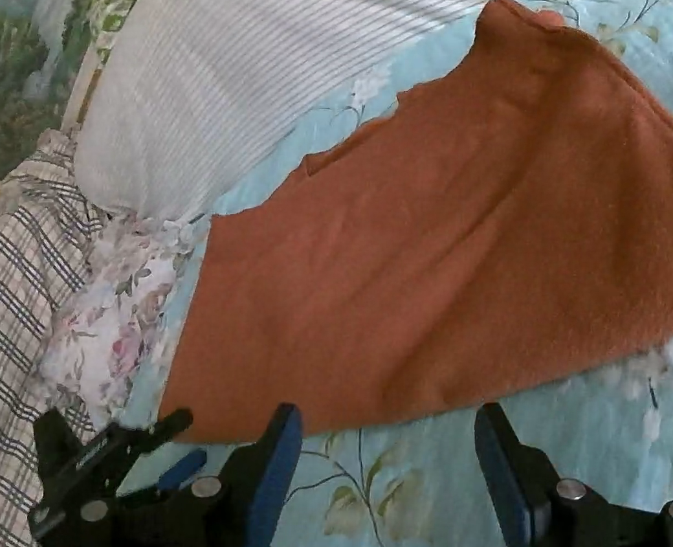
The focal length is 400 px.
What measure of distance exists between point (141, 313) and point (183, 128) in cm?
33.4

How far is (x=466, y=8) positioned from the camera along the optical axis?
386mm

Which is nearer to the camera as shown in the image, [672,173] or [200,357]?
[672,173]

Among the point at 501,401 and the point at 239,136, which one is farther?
the point at 239,136

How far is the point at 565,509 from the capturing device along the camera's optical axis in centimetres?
6.0

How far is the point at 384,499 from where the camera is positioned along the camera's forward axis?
0.17 metres

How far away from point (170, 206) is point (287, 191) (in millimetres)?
436

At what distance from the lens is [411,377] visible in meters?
0.19

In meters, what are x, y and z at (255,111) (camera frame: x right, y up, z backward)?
(-0.125, 0.244, -0.556)

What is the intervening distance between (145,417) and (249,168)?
0.42m

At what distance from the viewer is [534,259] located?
0.548 feet

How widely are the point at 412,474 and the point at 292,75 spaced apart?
51.0cm

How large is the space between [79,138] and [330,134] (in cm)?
61.9

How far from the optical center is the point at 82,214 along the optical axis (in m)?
0.79

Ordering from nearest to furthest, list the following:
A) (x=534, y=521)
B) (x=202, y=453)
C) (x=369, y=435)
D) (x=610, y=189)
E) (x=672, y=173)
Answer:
1. (x=534, y=521)
2. (x=672, y=173)
3. (x=610, y=189)
4. (x=369, y=435)
5. (x=202, y=453)

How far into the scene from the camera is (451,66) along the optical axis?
0.37 metres

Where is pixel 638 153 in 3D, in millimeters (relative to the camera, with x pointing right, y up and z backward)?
(137, 60, -140)

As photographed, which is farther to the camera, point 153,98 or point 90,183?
point 90,183

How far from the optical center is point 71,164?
0.80 metres

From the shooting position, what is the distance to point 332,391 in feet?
0.74

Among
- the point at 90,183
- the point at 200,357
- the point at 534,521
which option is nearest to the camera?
the point at 534,521

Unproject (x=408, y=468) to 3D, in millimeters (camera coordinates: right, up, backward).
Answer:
(32, -92, -169)

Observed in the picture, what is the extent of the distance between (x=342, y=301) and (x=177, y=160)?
53.1 centimetres
